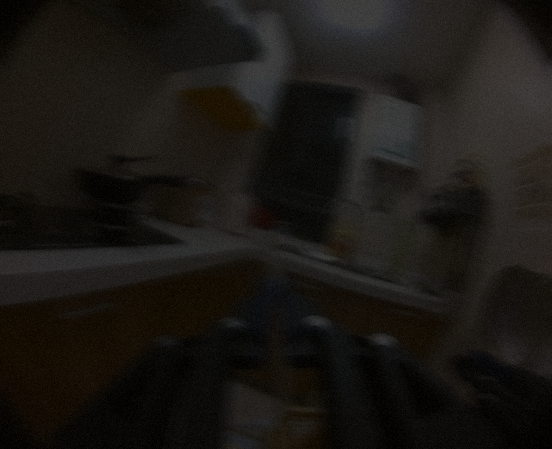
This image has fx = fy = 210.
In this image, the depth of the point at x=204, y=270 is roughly 65 cm.
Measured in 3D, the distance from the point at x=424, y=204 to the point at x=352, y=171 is 56 cm.
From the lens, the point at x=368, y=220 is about 137 cm away.
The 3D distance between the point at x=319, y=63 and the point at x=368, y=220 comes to 139 cm.
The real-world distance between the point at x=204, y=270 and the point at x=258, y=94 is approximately 100 cm.
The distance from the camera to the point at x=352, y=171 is 141 cm.
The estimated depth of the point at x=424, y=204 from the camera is 110 cm.
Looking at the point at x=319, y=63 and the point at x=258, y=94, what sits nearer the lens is the point at x=258, y=94.
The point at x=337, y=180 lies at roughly 147 cm from the camera.
